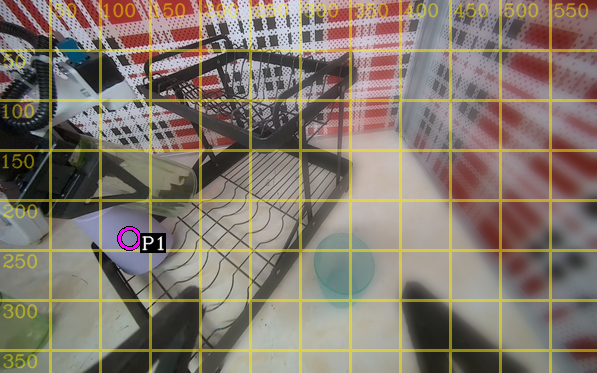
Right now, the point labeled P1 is 344 mm from the gripper tips.
